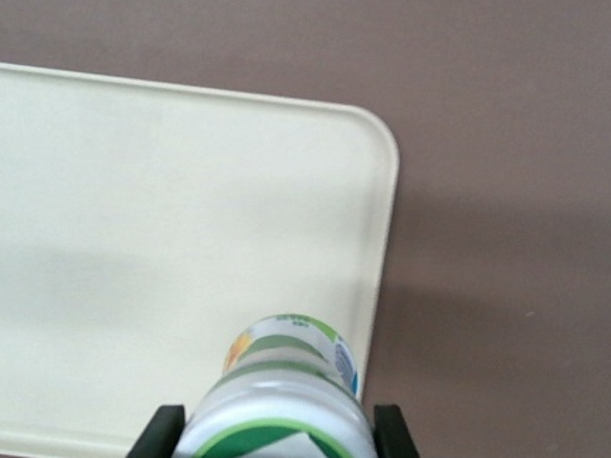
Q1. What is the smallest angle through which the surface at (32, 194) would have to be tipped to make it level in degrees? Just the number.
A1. 0

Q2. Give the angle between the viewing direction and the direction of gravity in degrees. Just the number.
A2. 14

